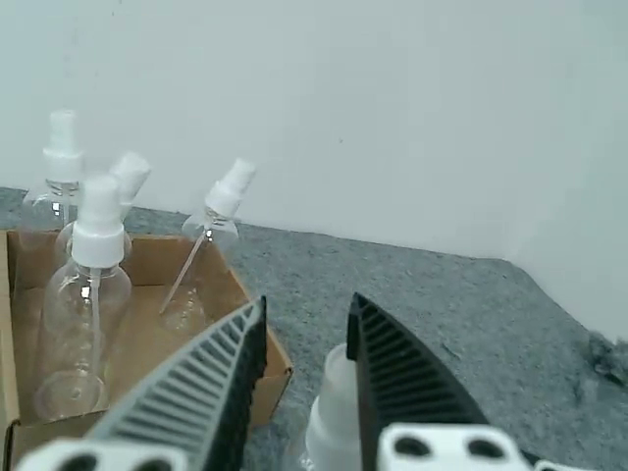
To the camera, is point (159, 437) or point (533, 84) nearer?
point (159, 437)

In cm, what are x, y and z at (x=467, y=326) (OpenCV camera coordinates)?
(19.2, 10.9, 54.4)

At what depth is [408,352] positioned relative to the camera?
0.324 ft

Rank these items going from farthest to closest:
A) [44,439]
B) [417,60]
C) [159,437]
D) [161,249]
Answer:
[417,60]
[161,249]
[44,439]
[159,437]

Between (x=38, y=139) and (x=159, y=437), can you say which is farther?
(x=38, y=139)

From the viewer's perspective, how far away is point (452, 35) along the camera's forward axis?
511 mm

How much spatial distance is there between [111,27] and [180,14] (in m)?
0.063

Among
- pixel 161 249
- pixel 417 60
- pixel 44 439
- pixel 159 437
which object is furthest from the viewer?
pixel 417 60

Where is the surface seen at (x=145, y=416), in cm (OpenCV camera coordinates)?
(-3.0, 3.3, 8.1)

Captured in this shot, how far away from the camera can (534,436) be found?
16.57 inches

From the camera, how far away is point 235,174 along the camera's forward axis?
0.308 m

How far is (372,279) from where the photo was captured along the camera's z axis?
56.8cm

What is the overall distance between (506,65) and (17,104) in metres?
0.553

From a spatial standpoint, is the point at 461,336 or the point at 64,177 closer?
the point at 64,177

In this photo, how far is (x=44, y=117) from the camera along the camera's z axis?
17.23 inches

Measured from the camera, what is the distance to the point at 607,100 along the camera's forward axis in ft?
2.137

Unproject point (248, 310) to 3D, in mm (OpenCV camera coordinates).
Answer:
(-18, 21, 127)

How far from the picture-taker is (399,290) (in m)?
0.569

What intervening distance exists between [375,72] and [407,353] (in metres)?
0.465

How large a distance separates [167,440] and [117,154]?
1.515 ft

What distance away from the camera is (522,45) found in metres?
0.551

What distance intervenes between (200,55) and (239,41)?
42 millimetres

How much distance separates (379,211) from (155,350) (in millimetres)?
386
